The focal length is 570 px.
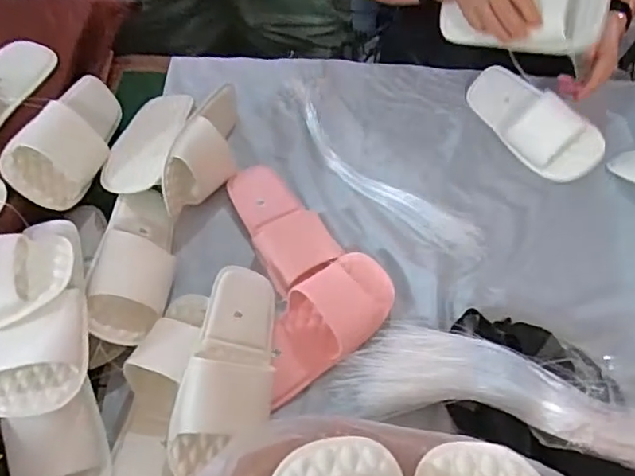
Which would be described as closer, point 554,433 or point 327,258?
point 554,433

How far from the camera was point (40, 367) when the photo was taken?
1.849 feet

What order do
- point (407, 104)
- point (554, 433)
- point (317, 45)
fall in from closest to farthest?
point (554, 433) → point (407, 104) → point (317, 45)

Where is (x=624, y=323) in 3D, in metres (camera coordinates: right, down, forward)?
(0.392, 0.109, 0.727)

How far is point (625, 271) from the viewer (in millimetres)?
763

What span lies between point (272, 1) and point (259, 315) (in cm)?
116.2

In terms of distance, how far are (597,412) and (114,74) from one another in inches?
32.17

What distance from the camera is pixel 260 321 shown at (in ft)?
2.134

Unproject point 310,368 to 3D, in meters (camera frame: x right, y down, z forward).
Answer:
(-0.008, 0.148, 0.647)

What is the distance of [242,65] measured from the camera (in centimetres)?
95.1

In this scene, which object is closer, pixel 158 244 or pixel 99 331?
pixel 99 331

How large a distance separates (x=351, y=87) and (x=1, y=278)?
23.64 inches

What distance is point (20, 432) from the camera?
0.538 m

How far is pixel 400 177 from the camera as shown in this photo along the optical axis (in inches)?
32.83

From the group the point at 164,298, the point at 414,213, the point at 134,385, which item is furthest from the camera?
the point at 414,213

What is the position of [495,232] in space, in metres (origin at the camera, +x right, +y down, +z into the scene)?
(0.244, -0.008, 0.779)

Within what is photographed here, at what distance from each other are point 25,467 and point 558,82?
89.0 cm

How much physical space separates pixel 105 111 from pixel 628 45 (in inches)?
83.43

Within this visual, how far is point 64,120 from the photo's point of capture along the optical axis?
2.345 ft

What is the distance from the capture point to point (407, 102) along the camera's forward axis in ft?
3.037

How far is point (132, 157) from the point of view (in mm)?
755

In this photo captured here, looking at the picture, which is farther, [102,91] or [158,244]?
[102,91]

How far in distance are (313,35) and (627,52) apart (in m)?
1.305
